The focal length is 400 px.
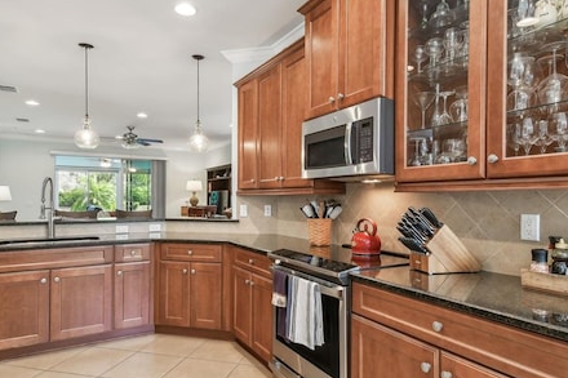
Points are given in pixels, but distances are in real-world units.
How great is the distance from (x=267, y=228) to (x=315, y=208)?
38.6 inches

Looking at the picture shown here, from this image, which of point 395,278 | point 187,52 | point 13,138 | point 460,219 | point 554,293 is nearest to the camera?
point 554,293

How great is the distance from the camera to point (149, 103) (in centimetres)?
617

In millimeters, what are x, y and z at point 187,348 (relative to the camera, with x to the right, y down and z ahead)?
(-815, 1358, 3325)

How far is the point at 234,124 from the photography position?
4082mm

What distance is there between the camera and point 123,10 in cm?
313

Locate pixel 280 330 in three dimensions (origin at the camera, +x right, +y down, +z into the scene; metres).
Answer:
(-0.02, 0.90, 2.50)

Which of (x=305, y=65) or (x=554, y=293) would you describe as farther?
(x=305, y=65)

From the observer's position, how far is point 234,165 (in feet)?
13.2

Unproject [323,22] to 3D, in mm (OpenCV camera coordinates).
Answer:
(256, -1085, 2662)

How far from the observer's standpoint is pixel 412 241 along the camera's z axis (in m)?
1.95

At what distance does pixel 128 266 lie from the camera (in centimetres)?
357

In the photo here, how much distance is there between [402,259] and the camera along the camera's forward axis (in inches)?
92.8

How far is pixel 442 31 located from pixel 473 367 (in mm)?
1520

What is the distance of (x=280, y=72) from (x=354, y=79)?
1.09m

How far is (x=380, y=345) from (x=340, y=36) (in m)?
1.78

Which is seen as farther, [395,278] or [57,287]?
[57,287]

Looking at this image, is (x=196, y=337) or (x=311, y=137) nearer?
(x=311, y=137)

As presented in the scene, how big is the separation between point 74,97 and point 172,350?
4134mm

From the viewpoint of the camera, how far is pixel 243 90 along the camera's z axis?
388 cm

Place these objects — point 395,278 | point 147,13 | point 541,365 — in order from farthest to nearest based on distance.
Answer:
1. point 147,13
2. point 395,278
3. point 541,365

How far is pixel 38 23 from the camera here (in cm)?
334

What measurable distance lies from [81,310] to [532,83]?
11.6 feet
